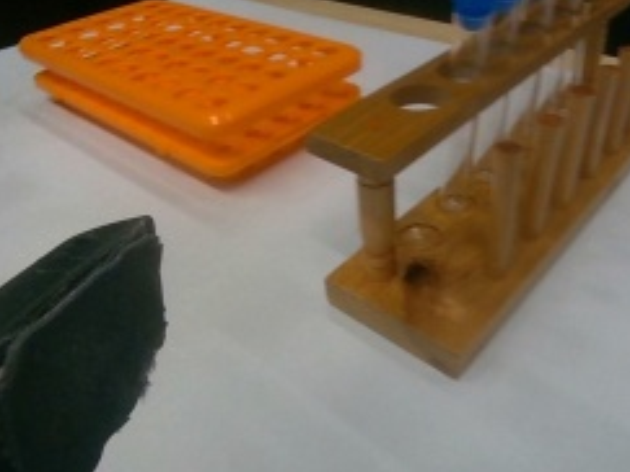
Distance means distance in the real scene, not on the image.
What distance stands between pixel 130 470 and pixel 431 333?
0.113m

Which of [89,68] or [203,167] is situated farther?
[89,68]

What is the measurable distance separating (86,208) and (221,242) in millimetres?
91

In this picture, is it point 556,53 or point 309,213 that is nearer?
point 556,53

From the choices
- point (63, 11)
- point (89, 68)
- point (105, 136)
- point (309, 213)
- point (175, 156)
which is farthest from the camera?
point (63, 11)

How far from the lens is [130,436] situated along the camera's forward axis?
0.692 ft

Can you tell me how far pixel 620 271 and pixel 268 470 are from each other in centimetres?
17.0

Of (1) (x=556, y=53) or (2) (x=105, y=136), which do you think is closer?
(1) (x=556, y=53)

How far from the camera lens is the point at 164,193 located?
335mm

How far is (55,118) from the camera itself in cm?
43.4

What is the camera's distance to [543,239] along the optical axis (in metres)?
0.241

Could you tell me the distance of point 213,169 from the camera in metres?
0.314

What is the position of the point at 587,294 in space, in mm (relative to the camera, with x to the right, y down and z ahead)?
(117, 25, 232)

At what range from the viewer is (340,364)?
222 mm

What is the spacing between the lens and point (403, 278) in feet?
0.765

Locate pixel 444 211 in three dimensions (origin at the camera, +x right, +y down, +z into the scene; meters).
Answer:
(0.063, -0.012, 0.266)

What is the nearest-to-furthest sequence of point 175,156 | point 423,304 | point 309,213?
point 423,304, point 309,213, point 175,156

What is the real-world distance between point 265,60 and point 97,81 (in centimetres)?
10.6

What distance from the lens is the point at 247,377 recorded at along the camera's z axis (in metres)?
0.224

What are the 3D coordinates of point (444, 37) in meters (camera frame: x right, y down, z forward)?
(0.130, -0.198, 0.543)

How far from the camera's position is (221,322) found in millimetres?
248

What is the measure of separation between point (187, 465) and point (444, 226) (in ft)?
0.468

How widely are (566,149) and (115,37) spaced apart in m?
0.335
